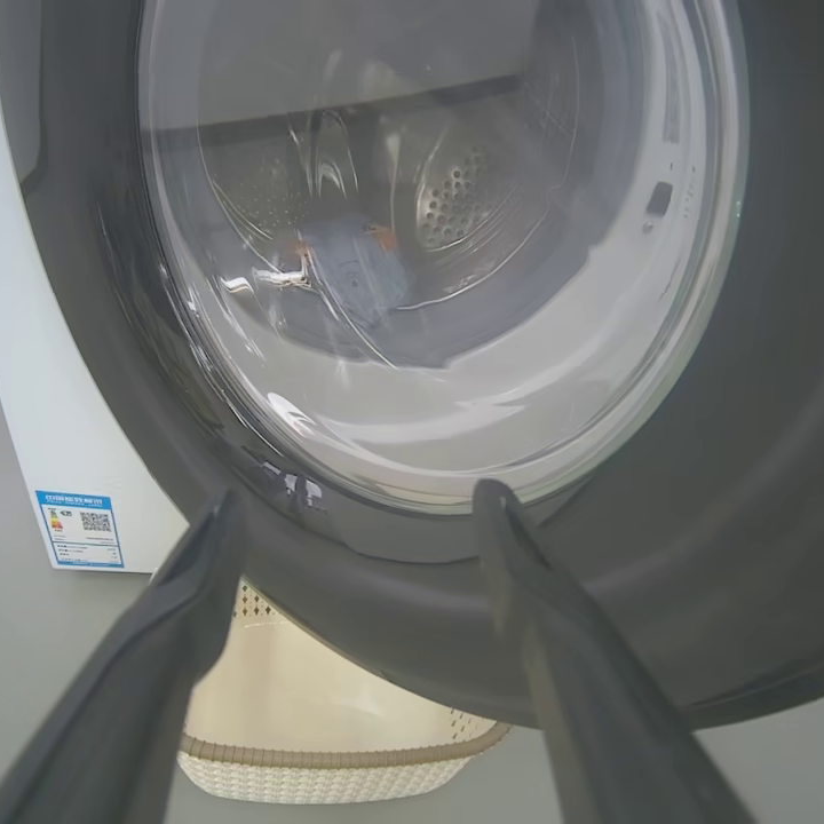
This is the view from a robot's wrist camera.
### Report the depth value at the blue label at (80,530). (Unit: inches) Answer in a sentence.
Along the camera's viewing axis, the blue label at (80,530) is 20.7 in out.

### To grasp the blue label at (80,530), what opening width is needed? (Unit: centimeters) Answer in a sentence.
Edge to edge, the blue label at (80,530) spans 6.9 cm.

